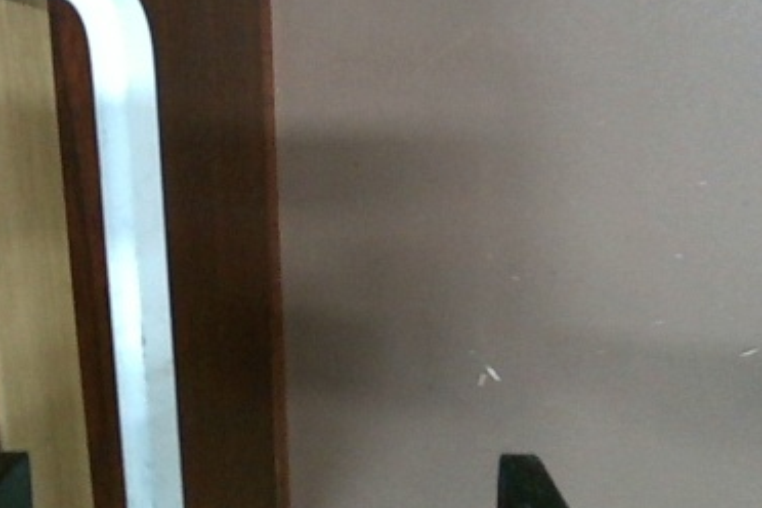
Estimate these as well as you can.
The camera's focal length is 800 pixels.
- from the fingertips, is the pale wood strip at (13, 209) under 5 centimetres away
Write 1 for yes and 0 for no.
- 0
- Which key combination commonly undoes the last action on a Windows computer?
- Ctrl+Z
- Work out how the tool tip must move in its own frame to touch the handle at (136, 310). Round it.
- The move is 3 centimetres to the left, 4 centimetres up and 0 centimetres forward.
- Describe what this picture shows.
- A close-up view shows a silver bar-shaped handle against dark reddish-brown wood, with pale wood on the left, a plain greyish-brown surface with small light specks on the right, and dark gripper tips at the bottom edge.
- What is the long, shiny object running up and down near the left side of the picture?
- a metal handle
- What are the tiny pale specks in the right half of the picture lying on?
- The tiny pale specks are lying on a plain greyish-brown surface.
